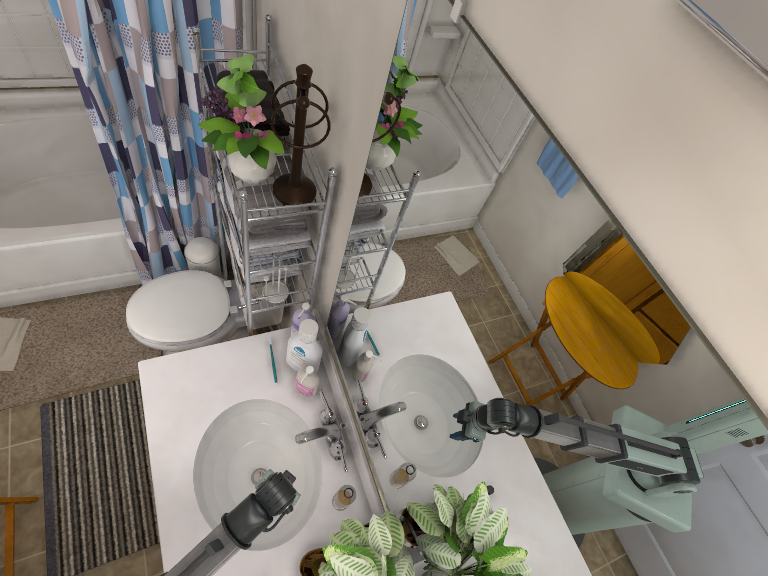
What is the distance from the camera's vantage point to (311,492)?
1.389m

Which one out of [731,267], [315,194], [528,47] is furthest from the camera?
[315,194]

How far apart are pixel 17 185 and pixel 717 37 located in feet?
10.582

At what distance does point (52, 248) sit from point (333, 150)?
1722mm

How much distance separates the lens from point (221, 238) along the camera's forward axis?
80.70 inches

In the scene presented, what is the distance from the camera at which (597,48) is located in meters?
0.387

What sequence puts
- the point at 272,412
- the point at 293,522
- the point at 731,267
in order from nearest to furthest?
the point at 731,267 → the point at 293,522 → the point at 272,412

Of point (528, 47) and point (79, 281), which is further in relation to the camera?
point (79, 281)

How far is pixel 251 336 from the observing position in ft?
5.041

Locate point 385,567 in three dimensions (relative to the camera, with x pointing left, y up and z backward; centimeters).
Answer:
(-0.3, -58.7, -95.9)

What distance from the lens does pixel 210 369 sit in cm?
144.8

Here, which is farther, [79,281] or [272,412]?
[79,281]

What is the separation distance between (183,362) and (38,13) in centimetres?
193.7

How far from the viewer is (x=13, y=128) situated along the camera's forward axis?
238.7cm

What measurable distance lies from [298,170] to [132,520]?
172.1 centimetres

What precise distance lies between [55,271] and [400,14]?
7.379ft

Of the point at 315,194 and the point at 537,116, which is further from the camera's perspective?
the point at 315,194

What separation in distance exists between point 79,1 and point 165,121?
494 millimetres

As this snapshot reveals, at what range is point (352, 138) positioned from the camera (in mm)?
948

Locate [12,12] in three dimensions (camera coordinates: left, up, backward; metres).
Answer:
(1.706, 1.265, -2.097)

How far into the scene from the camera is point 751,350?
0.321 meters

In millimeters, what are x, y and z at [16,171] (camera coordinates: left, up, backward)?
(2031, 644, -2522)

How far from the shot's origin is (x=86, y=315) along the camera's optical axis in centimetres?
232.2
